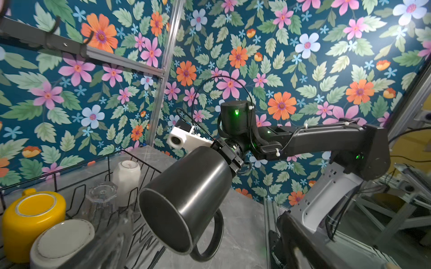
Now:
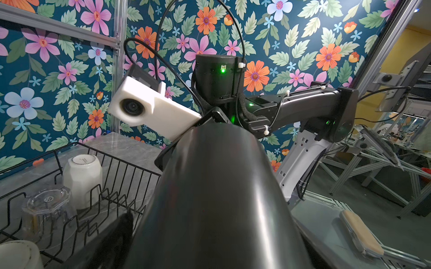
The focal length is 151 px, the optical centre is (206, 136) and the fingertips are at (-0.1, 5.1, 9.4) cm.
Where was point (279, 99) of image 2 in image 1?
[294, 130]
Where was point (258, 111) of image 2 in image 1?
[272, 137]
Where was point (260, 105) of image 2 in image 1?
[276, 132]
